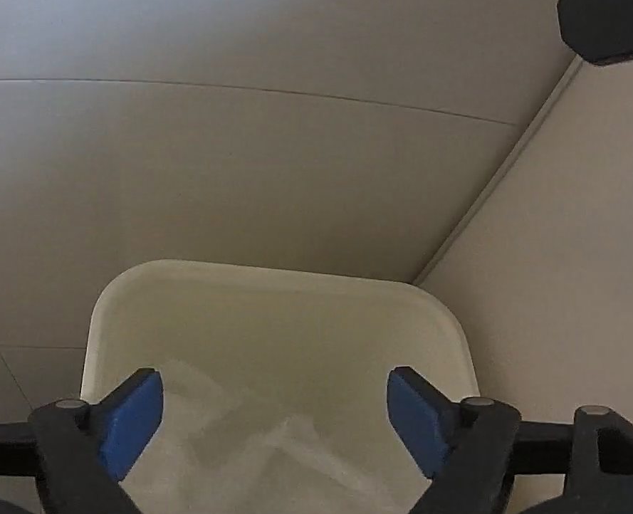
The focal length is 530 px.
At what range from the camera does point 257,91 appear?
36.9cm

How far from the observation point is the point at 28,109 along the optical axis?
0.335m

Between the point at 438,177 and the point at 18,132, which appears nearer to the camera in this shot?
the point at 18,132

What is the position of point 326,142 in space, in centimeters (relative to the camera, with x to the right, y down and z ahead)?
(0.9, -9.2, 41.8)

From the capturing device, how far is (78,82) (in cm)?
33.0

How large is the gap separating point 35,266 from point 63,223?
0.071 m

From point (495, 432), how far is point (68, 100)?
14.10 inches

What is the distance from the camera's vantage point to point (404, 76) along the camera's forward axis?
0.378 meters

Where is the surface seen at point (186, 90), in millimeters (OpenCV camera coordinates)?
(-92, -120, 356)

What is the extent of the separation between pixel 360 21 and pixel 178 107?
145 millimetres

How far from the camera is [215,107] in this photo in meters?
0.373

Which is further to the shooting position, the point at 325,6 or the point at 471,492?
the point at 325,6

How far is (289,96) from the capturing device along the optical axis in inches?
14.84

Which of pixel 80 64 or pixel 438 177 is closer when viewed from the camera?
pixel 80 64

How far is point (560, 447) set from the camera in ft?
0.278

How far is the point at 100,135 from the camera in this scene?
1.213 ft

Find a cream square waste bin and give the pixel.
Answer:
(280, 298)

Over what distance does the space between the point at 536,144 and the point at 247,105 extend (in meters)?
0.241
